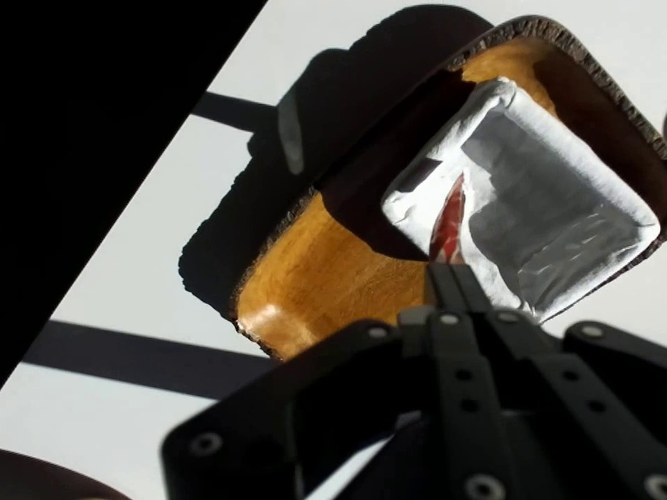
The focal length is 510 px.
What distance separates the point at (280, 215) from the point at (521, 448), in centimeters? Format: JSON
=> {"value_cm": 51.5}
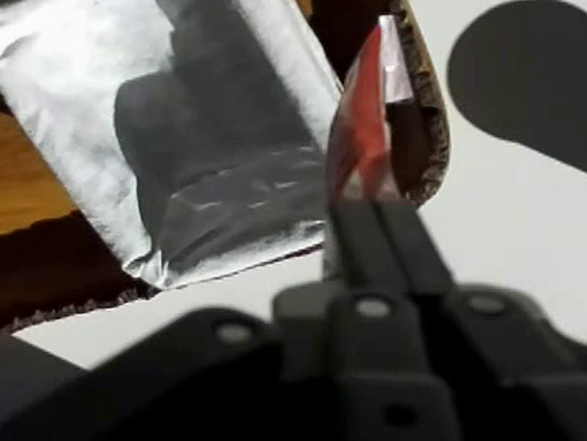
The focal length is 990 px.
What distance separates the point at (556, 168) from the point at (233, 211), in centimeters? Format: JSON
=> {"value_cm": 19.5}
